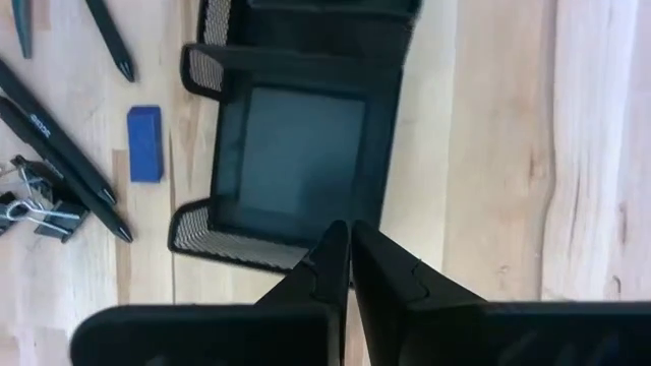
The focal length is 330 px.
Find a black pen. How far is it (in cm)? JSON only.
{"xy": [27, 137], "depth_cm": 22.3}
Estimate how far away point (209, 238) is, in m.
0.206
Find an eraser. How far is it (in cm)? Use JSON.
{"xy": [143, 116], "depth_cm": 21.0}
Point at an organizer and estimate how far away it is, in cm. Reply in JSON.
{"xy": [295, 61], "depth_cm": 17.0}
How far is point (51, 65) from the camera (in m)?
0.223
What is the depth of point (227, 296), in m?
0.221
